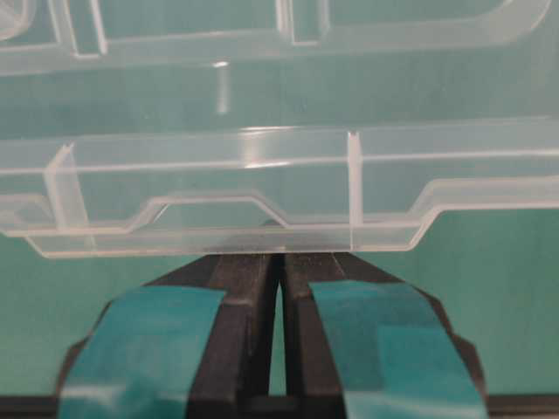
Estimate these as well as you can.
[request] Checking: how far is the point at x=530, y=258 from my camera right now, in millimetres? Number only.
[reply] 366
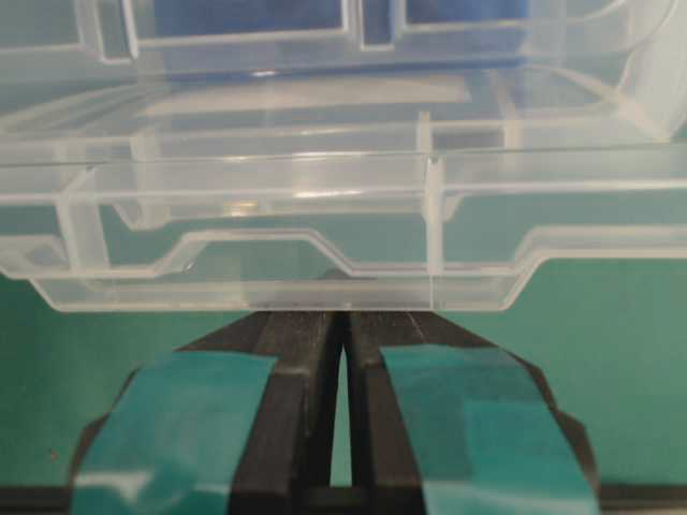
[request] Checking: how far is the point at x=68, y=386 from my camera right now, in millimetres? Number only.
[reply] 383
